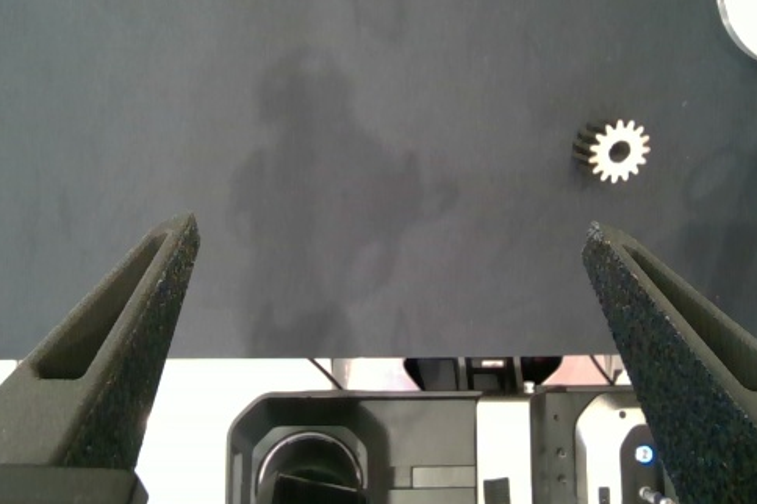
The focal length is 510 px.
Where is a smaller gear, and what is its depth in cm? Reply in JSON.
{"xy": [610, 143], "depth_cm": 34.1}
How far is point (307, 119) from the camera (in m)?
0.349
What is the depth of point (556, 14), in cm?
33.6
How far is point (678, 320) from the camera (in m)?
0.090
